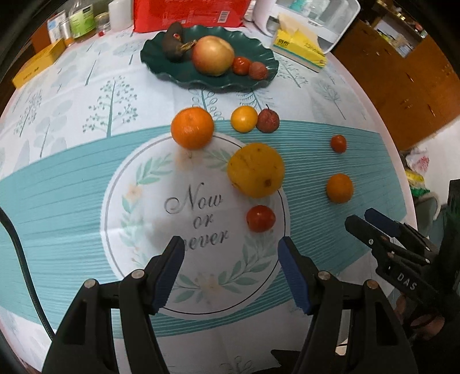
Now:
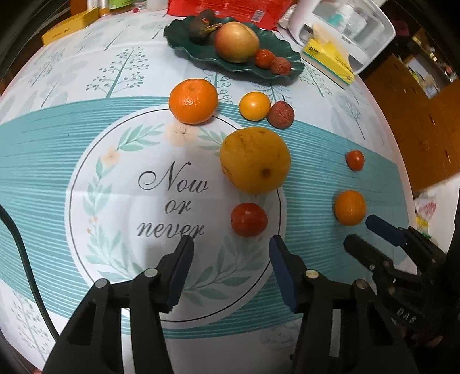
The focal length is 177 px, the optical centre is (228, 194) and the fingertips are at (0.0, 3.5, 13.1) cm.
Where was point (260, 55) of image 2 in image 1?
[237, 64]
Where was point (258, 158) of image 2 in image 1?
[260, 173]
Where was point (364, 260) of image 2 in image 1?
[363, 237]
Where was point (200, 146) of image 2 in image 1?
[208, 166]
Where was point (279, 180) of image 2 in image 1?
[278, 184]
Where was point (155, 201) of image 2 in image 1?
[184, 221]
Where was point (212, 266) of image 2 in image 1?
[240, 260]
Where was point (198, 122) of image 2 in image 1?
[201, 146]
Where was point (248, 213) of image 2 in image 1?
[259, 214]
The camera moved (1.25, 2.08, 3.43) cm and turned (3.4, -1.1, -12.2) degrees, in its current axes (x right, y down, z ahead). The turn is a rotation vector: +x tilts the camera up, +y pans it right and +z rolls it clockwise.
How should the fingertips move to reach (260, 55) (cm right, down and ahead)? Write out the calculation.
In image 1: (237, 64)
Lens distortion: too large to triangulate
Estimated depth ≈ 19.3 cm
Right of the camera ≈ 4.5 cm
Down from the camera ≈ -19.9 cm
From the fingertips = (right, down, depth) − fingertips = (4.5, -19.9, 19.3) − (0.0, 3.5, 13.1) = (4.5, -23.4, 6.2) cm
Between the fingers? no
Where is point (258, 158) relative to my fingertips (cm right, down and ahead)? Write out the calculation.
In image 1: (260, 173)
Lens distortion: small
With the camera's turn undone = (260, 173) rotated by (-3.4, 1.1, 12.2) degrees = (266, 191)
Shift in y = 191 − 158 = 33 px
Pixels from centre = 191 − 194 = -3 px
Depth = (focal length × move down − pixels from centre × move ahead) ÷ shift = (177 × 2.08 − (-3) × 3.43) ÷ 33 = (368.16 − (-10.29)) ÷ 33 = 378.45 ÷ 33 = 11.5 cm
Right of the camera = (x − centre x) × depth ÷ focal length = (258 − 228) × 11.5 ÷ 177 = 1.9 cm
Down from the camera = (y − centre y) × depth ÷ focal length = (158 − 194) × 11.5 ÷ 177 = -2.3 cm
From the fingertips = (right, down, depth) − fingertips = (1.9, -2.3, 11.5) − (0.0, 3.5, 13.1) = (1.9, -5.8, -1.6) cm
Between the fingers? no
